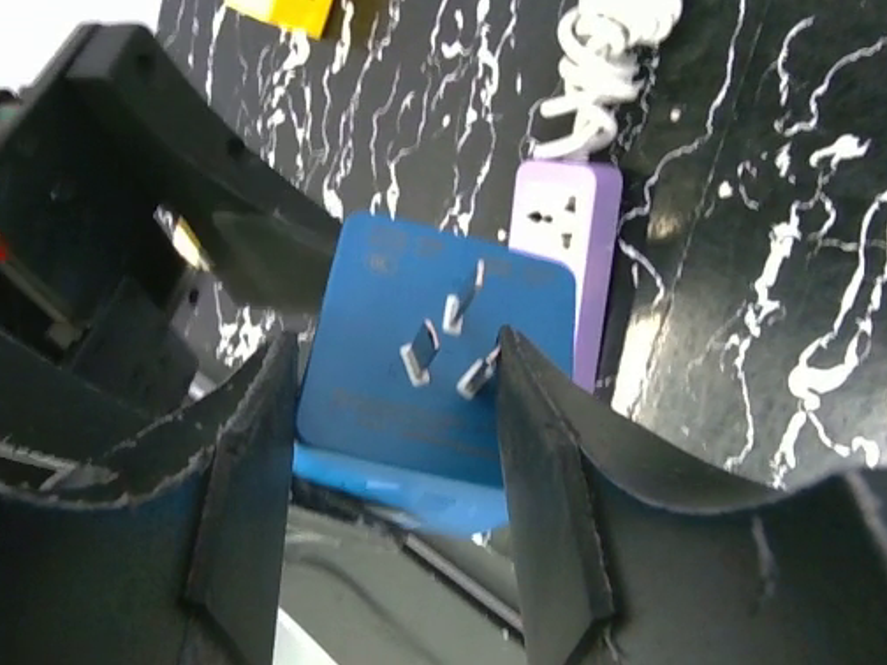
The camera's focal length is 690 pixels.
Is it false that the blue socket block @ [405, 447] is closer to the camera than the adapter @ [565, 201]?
No

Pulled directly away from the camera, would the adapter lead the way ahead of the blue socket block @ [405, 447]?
Yes

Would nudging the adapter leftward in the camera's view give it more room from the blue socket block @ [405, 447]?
No

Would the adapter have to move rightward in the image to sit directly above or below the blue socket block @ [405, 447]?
No

